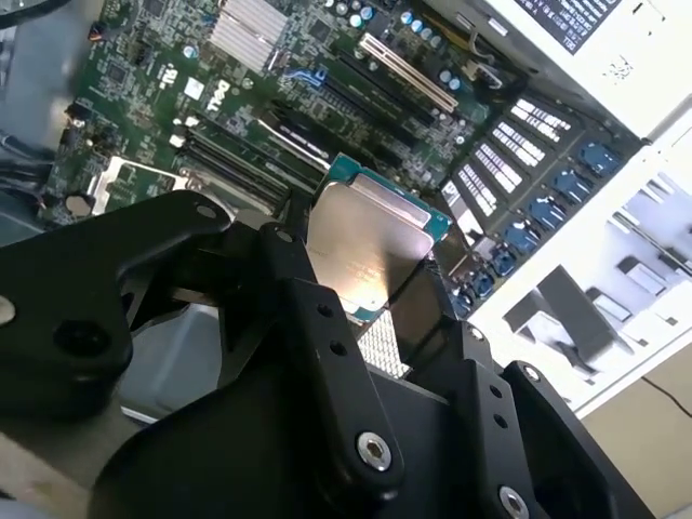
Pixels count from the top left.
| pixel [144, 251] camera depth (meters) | 0.083 |
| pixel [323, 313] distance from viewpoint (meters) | 0.088 |
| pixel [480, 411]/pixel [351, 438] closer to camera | pixel [351, 438] |
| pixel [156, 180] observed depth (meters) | 0.369 |
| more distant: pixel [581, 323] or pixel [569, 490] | pixel [581, 323] |
